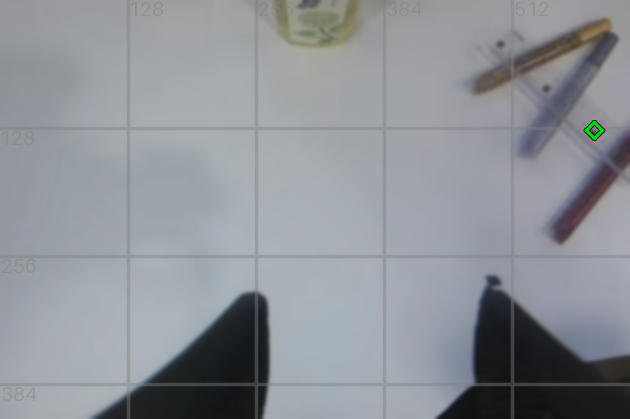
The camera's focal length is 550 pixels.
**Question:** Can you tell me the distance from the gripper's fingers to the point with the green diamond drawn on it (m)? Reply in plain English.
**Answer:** The fingertips are 0.386 m from the point with the green diamond drawn on it.

